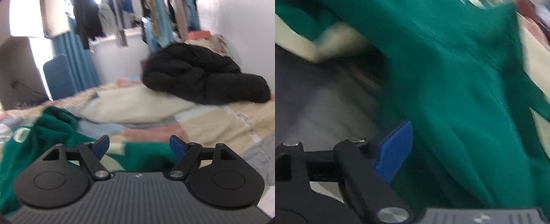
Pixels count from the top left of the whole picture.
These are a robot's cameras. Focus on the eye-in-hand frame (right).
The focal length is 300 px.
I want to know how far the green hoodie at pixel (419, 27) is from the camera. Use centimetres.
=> Looks like 30.9 cm.
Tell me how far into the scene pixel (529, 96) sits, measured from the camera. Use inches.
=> 19.3 in.
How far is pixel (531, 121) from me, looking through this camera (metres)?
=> It's about 0.475 m away.
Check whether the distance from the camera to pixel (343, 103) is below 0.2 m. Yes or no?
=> no
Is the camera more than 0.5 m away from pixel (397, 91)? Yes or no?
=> no
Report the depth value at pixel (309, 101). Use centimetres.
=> It's roughly 32.2 cm from the lens.
